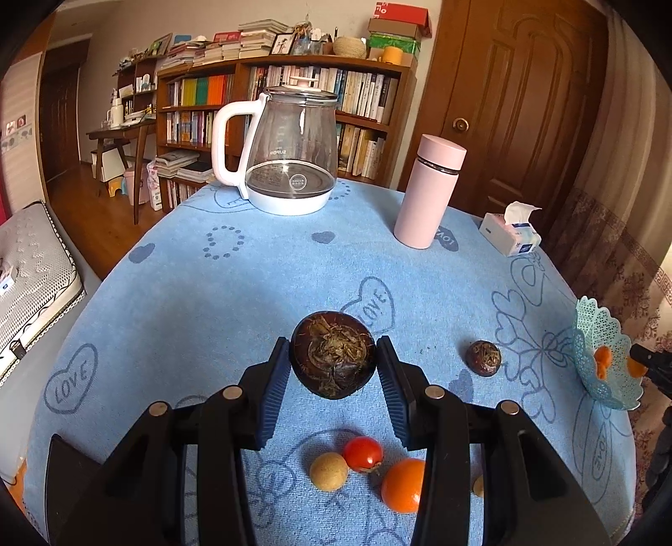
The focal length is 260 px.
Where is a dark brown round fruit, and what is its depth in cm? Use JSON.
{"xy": [332, 347], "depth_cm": 10.7}
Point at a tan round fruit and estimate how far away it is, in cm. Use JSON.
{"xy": [330, 467], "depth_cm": 12.8}
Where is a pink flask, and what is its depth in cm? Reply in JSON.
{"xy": [439, 160], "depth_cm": 28.1}
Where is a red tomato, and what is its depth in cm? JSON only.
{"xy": [362, 454], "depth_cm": 13.8}
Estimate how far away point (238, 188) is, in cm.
37.1
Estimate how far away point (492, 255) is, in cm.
40.3
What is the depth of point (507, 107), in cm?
75.8
